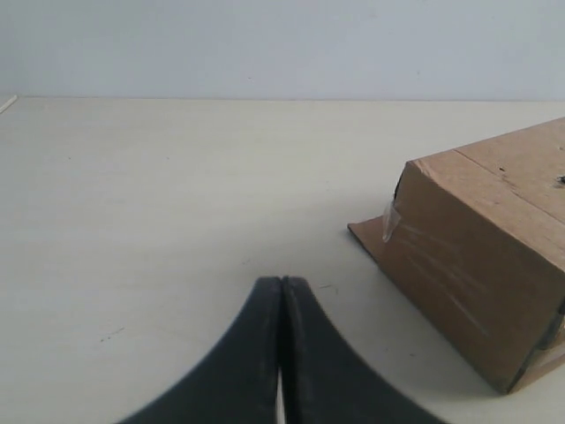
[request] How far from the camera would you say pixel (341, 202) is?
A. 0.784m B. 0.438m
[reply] B
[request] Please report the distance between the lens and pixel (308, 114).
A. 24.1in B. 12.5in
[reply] A
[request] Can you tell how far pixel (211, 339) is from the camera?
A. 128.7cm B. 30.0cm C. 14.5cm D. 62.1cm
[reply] B
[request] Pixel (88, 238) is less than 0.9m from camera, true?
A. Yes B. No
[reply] A
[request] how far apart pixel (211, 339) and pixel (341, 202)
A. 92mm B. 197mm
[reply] B
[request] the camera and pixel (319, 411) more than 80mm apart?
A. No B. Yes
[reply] A
